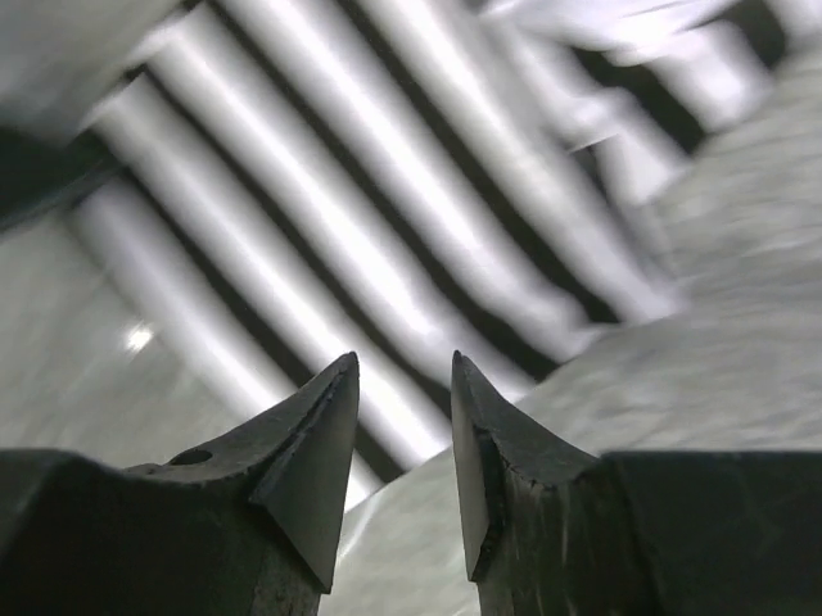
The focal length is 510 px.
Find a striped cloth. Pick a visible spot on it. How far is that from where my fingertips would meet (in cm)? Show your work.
Where the fingertips would meet: pixel (403, 368), depth ≈ 14.9 cm
Striped cloth: pixel (347, 180), depth ≈ 21.7 cm
Forward = object depth − fingertip depth = 21.7 − 14.9 = 6.8 cm
Right of the fingertips ≈ -2.7 cm
Down from the fingertips ≈ -7.2 cm
Distance = √(forward² + right² + down²) = √(6.8² + (-2.7)² + (-7.2)²) = 10.3 cm
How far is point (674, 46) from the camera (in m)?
0.200
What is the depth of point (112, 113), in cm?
21.7
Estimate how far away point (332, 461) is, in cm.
11.2
